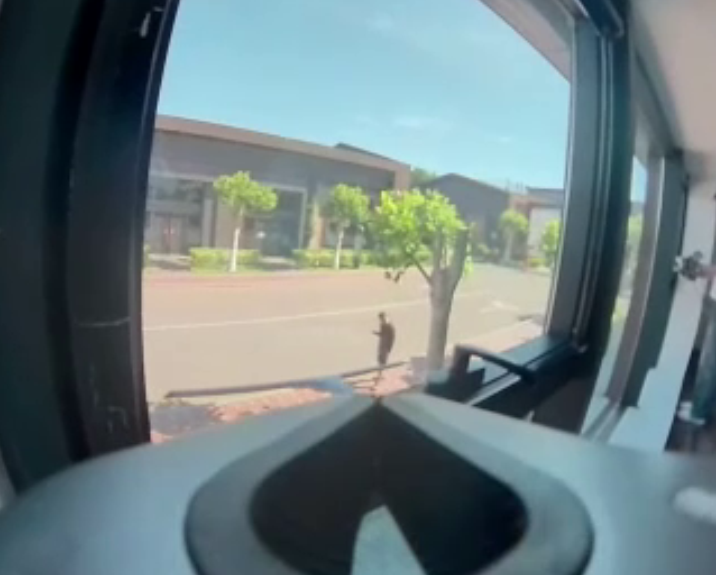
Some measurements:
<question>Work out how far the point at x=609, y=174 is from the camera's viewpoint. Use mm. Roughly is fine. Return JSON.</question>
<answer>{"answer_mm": 573}</answer>
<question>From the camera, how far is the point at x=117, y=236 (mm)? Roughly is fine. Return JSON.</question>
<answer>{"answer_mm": 171}</answer>
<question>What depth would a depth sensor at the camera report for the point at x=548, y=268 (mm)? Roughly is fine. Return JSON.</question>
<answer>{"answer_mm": 696}</answer>
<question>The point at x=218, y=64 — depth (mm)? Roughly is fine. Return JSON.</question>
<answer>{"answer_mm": 273}</answer>
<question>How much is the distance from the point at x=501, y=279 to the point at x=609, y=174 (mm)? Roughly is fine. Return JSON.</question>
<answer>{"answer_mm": 330}</answer>
